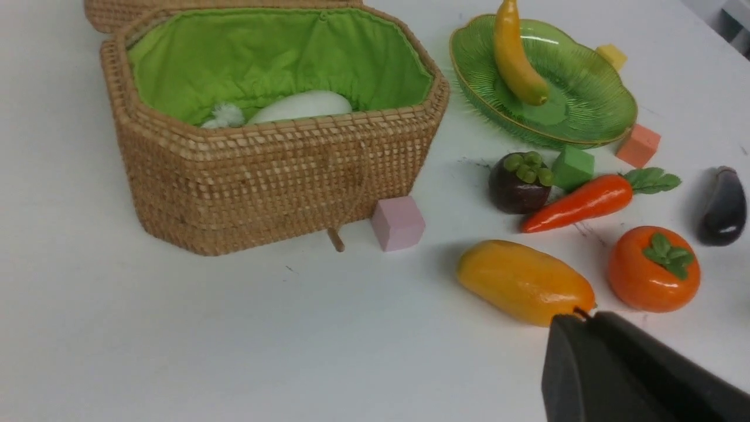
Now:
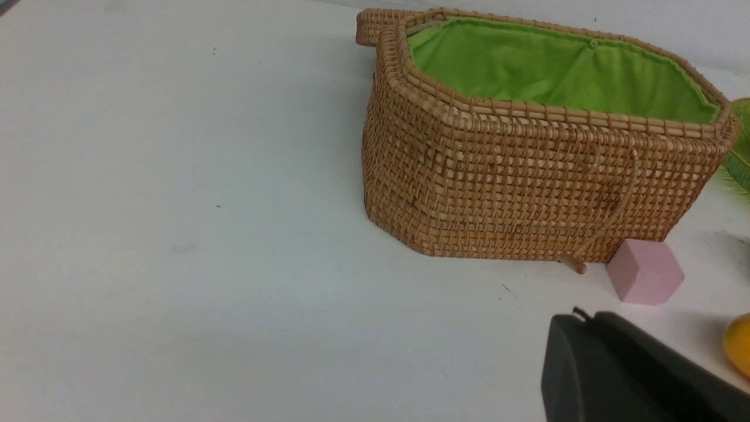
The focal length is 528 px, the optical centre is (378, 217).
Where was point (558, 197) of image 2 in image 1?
[311, 188]
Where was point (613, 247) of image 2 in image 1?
[371, 207]
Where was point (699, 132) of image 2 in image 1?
[413, 113]
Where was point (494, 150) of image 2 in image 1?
[240, 169]
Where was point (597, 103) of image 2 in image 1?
[344, 63]
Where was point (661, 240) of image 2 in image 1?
[407, 193]
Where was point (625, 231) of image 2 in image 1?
[377, 194]
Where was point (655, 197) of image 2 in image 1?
[392, 167]
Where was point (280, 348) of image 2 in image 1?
[82, 397]
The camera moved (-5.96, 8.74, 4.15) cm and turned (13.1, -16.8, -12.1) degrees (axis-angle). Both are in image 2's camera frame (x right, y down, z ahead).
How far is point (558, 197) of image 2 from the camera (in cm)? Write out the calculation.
In image 1: (311, 188)
Lens distortion: small
Corrected for the turn = (311, 188) rotated by (-13.1, 16.8, 12.1) degrees = (461, 313)
Disparity in y = 313 - 197 = 116 px
Pixels from centre = 313 - 217 = 96 px
Depth = (focal length × move down - pixels from centre × move ahead) / disparity = (528 × 8.74 - 96 × 4.15) / 116 = (4614.72 - 398.4) / 116 = 4216.32 / 116 = 36.3 cm
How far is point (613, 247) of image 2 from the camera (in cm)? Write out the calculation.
In image 1: (371, 207)
Lens distortion: small
Corrected for the turn = (371, 207) rotated by (-13.1, 16.8, 12.1) degrees = (520, 347)
Disparity in y = 347 - 247 = 100 px
Pixels from centre = 347 - 217 = 130 px
Depth = (focal length × move down - pixels from centre × move ahead) / disparity = (528 × 8.74 - 130 × 4.15) / 100 = (4614.72 - 539.5) / 100 = 4075.22 / 100 = 40.8 cm
